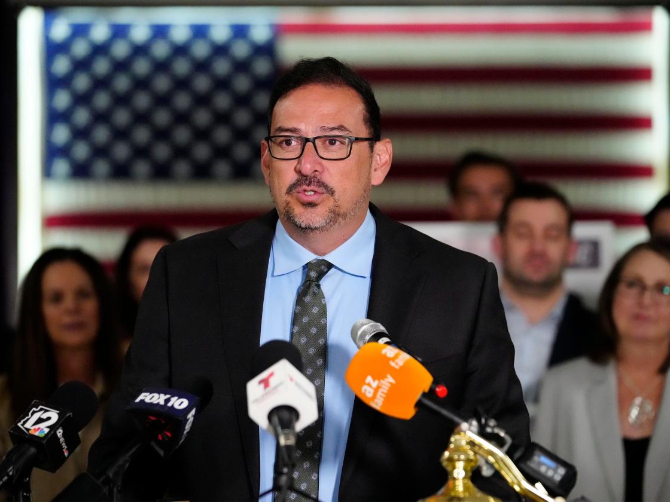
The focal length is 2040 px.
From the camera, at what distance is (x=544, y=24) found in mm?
12283

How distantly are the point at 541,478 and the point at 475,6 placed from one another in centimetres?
927

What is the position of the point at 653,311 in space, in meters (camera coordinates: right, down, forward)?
(1.18, 0.22, 7.60)

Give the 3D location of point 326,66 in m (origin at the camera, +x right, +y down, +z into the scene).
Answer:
(-0.02, -0.42, 4.62)

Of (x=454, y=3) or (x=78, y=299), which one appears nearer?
(x=78, y=299)

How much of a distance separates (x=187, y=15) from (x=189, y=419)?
8.99m

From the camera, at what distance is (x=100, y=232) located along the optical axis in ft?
40.4

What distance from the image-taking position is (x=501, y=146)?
1231cm

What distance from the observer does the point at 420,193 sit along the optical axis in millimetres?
12383

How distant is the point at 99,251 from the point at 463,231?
3729 millimetres

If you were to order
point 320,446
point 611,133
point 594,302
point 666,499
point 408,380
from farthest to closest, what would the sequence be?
point 611,133 → point 594,302 → point 666,499 → point 320,446 → point 408,380

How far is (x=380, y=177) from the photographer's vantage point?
496cm

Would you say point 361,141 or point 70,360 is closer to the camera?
point 361,141

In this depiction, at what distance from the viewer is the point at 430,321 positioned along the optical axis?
445 cm

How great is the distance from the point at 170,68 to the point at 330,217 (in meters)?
8.04

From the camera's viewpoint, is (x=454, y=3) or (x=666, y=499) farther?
(x=454, y=3)

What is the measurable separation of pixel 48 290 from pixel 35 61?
14.8 feet

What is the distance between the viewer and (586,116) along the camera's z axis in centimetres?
1225

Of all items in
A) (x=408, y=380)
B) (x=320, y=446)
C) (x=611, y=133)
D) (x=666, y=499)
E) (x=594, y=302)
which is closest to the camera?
(x=408, y=380)

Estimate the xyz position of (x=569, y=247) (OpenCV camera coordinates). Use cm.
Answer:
(103, -1, 896)

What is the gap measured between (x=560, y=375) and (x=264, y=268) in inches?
128

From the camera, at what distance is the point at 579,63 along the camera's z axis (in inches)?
484

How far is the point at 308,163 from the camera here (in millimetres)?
4394
